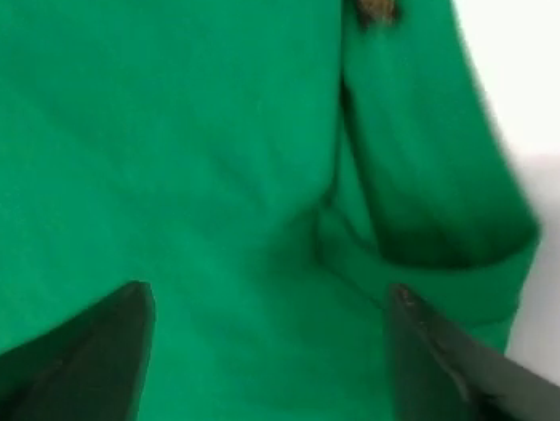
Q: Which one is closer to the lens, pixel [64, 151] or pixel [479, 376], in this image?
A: pixel [479, 376]
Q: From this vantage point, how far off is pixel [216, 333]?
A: 9.0 inches
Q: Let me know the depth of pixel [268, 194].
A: 8.0 inches
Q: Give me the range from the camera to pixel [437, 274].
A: 7.8 inches
